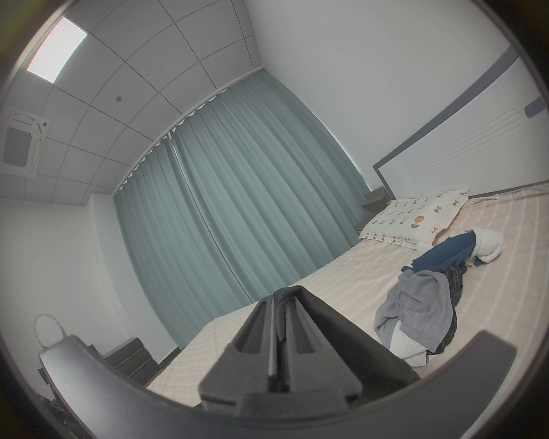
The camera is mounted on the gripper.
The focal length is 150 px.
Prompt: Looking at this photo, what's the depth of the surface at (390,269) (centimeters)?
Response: 53 centimeters

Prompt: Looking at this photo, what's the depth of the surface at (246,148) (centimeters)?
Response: 157 centimeters

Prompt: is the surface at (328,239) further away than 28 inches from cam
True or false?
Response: True

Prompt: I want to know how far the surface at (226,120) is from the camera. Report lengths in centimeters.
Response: 162 centimeters

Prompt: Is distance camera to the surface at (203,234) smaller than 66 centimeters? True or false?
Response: False

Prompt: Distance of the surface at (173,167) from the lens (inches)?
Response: 67 inches

